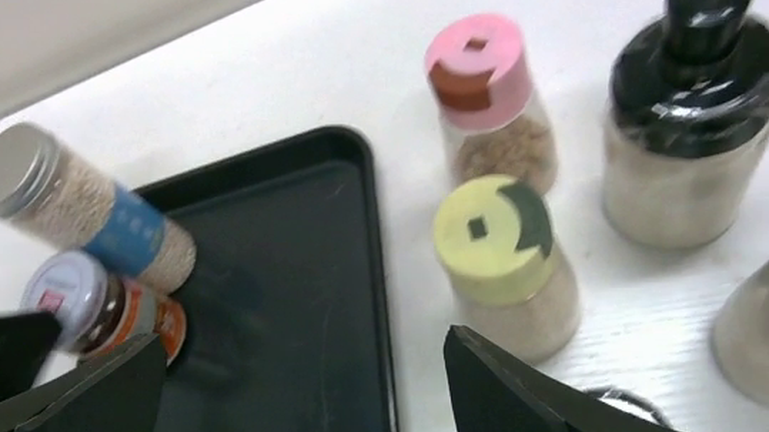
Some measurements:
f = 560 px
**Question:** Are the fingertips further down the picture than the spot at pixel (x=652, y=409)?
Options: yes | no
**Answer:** no

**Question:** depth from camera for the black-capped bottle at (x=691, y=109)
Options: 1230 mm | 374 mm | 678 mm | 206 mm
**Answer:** 206 mm

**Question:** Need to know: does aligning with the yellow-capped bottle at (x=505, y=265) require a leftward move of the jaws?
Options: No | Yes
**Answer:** No

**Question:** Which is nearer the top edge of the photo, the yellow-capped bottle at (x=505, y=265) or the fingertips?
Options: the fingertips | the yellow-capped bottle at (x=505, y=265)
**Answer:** the yellow-capped bottle at (x=505, y=265)

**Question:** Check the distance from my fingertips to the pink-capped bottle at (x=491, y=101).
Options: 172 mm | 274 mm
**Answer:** 172 mm

